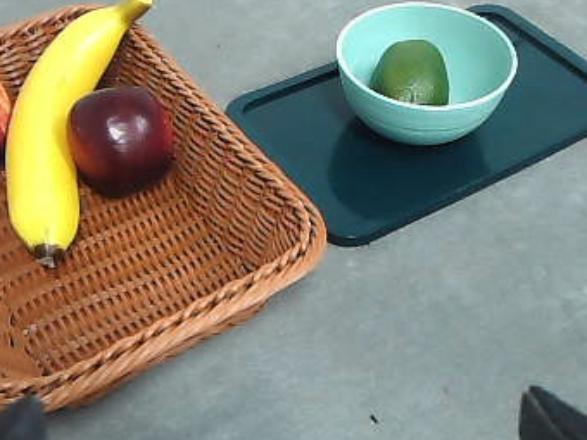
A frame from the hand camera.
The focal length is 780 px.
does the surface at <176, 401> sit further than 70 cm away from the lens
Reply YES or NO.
NO.
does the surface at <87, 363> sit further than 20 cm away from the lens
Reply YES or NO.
YES.
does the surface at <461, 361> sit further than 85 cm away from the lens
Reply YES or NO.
NO.
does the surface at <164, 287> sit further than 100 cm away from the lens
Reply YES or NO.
NO.
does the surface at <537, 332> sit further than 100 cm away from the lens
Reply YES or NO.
NO.
